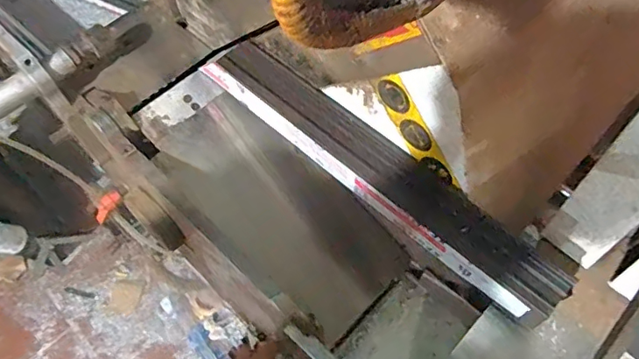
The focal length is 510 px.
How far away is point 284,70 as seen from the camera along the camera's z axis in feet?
2.075

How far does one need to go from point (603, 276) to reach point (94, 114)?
2.141 ft

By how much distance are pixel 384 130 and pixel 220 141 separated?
0.874ft

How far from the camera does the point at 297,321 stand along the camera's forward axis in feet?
1.960

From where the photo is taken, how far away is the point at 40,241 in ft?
4.345

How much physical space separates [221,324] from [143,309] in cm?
25.0

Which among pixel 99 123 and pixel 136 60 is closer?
pixel 99 123

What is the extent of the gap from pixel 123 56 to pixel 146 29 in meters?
0.059

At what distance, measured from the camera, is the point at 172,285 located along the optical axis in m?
1.603

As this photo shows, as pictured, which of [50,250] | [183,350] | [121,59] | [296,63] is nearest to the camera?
[296,63]

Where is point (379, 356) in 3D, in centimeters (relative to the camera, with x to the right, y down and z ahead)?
(8.9, 26.4, 76.5)

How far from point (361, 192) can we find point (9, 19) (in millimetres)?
1623

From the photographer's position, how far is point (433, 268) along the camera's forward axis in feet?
2.397

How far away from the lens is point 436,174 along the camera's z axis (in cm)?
55.4

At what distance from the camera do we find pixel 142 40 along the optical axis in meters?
0.787

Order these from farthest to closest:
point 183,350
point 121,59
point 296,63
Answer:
point 183,350
point 121,59
point 296,63

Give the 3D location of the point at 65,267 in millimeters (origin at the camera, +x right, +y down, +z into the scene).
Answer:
(-814, 282, 1644)

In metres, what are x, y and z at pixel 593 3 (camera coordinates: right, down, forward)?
(0.300, -0.194, 0.564)

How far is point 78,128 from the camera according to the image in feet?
2.396

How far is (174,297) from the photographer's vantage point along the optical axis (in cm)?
158.2

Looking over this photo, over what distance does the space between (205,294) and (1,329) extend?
612mm

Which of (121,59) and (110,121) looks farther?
(121,59)
